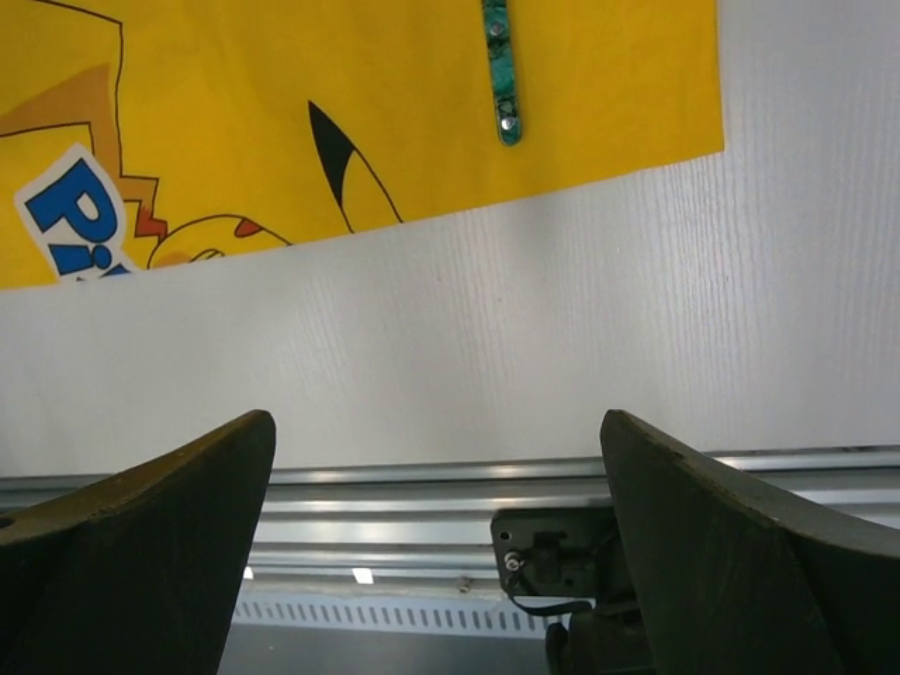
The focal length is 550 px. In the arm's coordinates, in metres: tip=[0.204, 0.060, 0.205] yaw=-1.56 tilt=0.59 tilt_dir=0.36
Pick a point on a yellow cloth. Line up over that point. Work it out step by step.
Yellow cloth: pixel (176, 99)
Going straight down, the gripper lands at: (513, 274)
Offset right in the picture: about -0.211 m
Offset up in the picture: about 0.098 m
Picture right, in the arm's axes = (cos(yaw), sin(yaw)) = (cos(-1.56), sin(-1.56)) = (0.011, -1.000)
Picture up, in the arm's axes = (-sin(yaw), cos(yaw)) = (1.000, 0.011)
Move = offset right * picture right + offset up * picture up = -0.211 * (0.011, -1.000) + 0.098 * (1.000, 0.011) = (0.096, 0.212) m
Target = tip + move = (0.204, 0.060) + (0.096, 0.212) = (0.300, 0.272) m
Distance to move = sqrt(0.096^2 + 0.212^2) = 0.233 m
Lined up before moving (within 0.02 m)? 0.233 >= 0.02, so no
